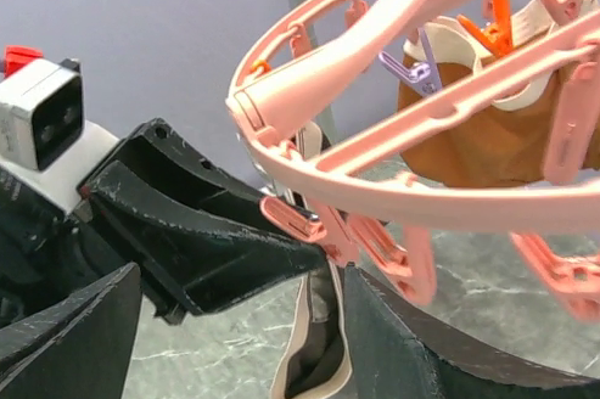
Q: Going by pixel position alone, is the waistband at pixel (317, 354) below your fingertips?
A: yes
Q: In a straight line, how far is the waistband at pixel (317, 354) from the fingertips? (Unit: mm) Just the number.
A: 328
